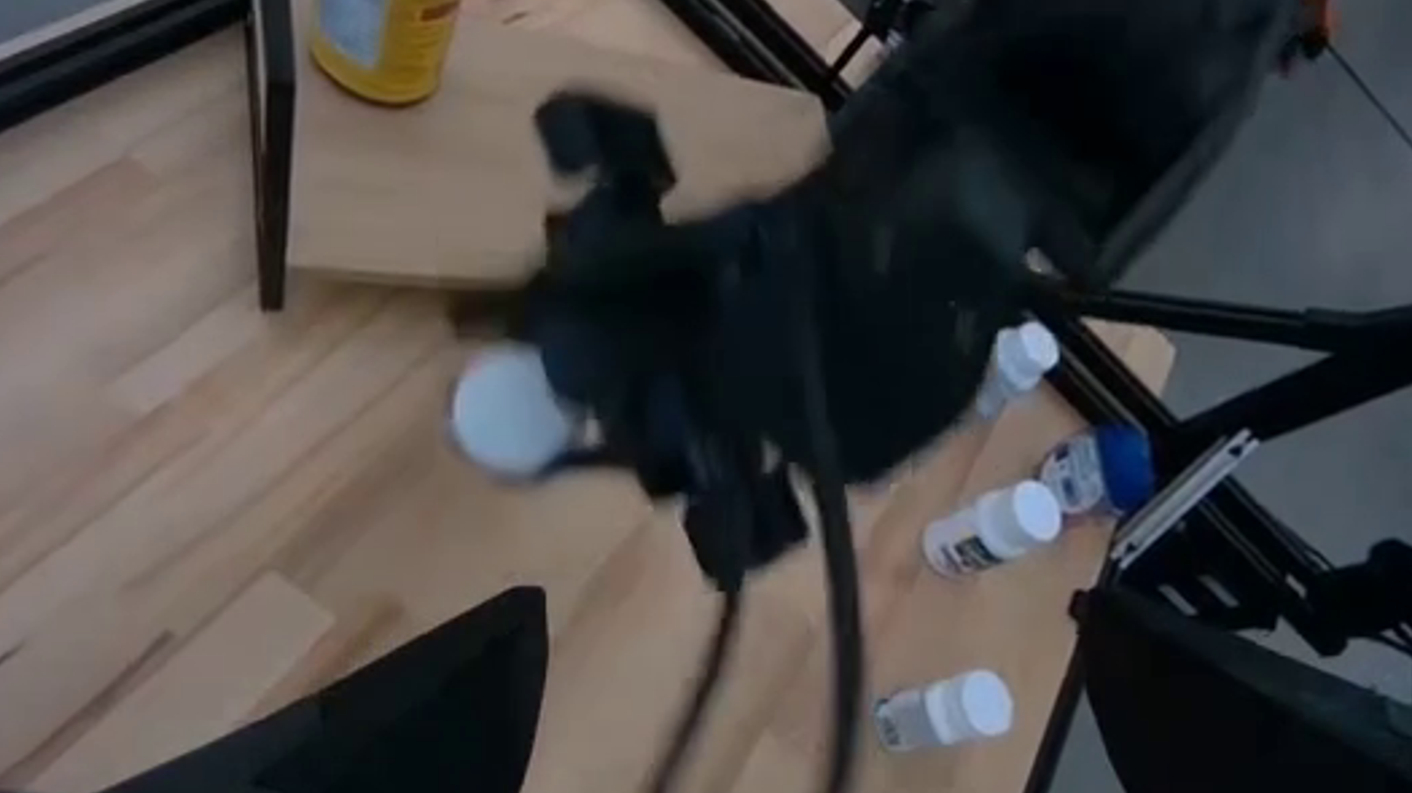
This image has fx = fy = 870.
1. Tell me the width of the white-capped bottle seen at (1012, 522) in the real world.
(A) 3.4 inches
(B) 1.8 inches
(B) 1.8 inches
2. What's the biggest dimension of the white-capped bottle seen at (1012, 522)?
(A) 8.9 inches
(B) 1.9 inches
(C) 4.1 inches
(C) 4.1 inches
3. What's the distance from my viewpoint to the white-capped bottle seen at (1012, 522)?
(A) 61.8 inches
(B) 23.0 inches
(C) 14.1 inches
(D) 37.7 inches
(B) 23.0 inches
